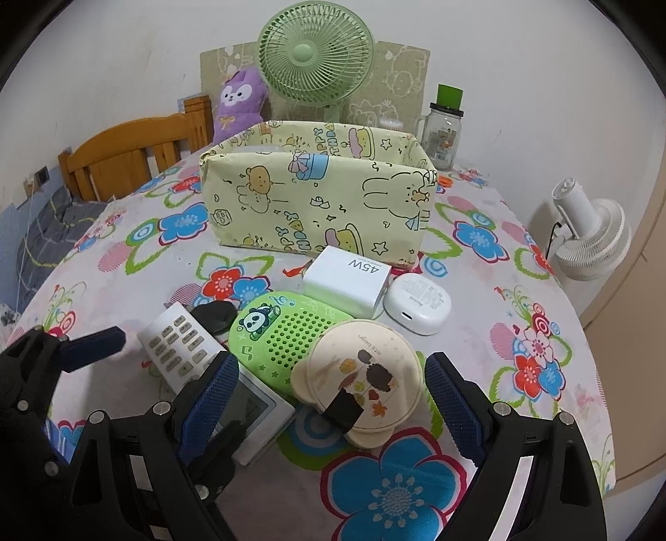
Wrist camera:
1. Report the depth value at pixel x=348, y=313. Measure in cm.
18.9
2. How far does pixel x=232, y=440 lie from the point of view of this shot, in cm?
9.7
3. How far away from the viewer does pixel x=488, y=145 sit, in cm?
51.7
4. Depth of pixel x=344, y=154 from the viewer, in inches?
11.6
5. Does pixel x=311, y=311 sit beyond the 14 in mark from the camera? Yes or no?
No.
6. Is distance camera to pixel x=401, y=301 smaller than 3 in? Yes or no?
No.
